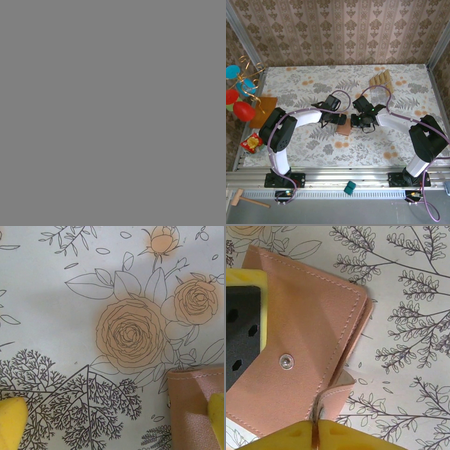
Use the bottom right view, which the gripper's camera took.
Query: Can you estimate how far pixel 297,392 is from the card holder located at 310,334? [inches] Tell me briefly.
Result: Straight line: 1.4 in.
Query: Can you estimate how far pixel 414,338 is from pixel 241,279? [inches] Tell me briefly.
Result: Straight line: 3.5 in.
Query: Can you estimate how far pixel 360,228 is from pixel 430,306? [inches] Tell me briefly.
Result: Straight line: 2.1 in.
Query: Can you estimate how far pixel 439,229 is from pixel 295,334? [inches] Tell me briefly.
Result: Straight line: 3.4 in.
